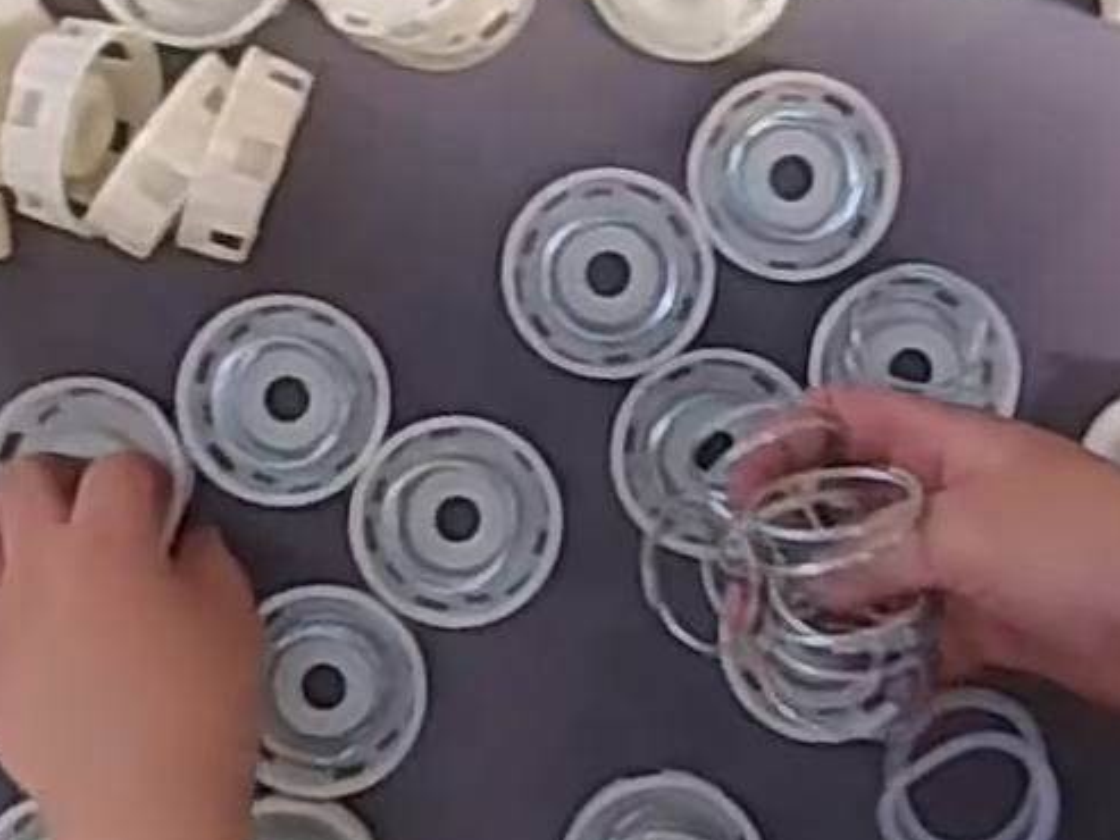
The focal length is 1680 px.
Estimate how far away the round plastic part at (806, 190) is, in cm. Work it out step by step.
Edges: (685, 177), (902, 177)
Physical size ≈ 6.7 cm
Size in the image = 902 − 685 = 217 px
Depth = focal length × physical size ÷ size in the image = 1680 × 6.7 ÷ 217 = 51.9 cm
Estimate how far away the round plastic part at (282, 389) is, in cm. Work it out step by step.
Edges: (174, 401), (391, 401)
Physical size ≈ 6.6 cm
Size in the image = 391 − 174 = 217 px
Depth = focal length × physical size ÷ size in the image = 1680 × 6.6 ÷ 217 = 51.1 cm
